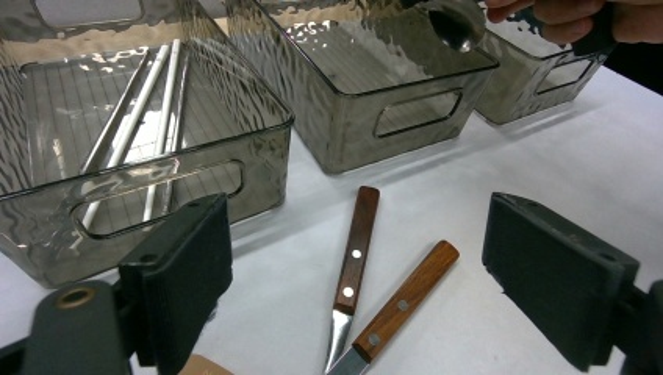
**I'd like the distance from the camera to the spot at pixel (89, 66). Give it in millimetres. A rough figure will do.**
327 millimeters

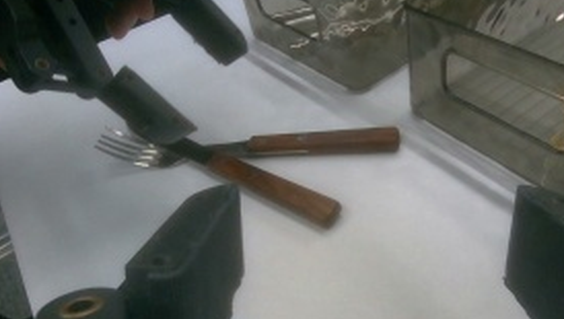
**I'd like the distance from the camera to the spot at pixel (556, 91). Give it in millimetres. A rough figure will do.**
186 millimeters

